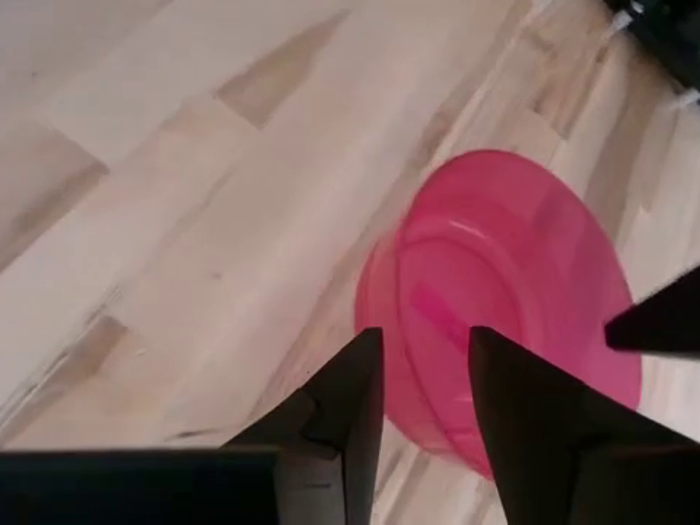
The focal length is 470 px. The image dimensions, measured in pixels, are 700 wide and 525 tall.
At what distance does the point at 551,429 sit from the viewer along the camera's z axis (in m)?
0.063

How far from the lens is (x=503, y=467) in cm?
8.2

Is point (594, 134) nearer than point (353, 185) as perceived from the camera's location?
No

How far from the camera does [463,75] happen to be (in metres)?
0.348

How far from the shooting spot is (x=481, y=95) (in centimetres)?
35.0

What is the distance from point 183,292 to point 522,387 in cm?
20.3

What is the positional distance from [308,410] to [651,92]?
0.506 meters

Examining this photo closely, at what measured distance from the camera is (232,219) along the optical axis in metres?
0.261

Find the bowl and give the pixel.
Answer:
(496, 308)

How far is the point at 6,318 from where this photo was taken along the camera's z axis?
21.6 cm

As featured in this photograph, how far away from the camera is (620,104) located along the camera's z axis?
16.17 inches

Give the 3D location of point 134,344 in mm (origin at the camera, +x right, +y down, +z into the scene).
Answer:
(-100, 39, 231)

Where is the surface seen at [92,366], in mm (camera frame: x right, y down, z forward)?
(-116, 47, 223)

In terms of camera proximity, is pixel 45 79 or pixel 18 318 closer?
pixel 18 318

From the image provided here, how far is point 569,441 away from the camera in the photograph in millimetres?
58

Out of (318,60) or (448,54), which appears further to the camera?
(448,54)

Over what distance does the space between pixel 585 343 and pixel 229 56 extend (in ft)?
0.811
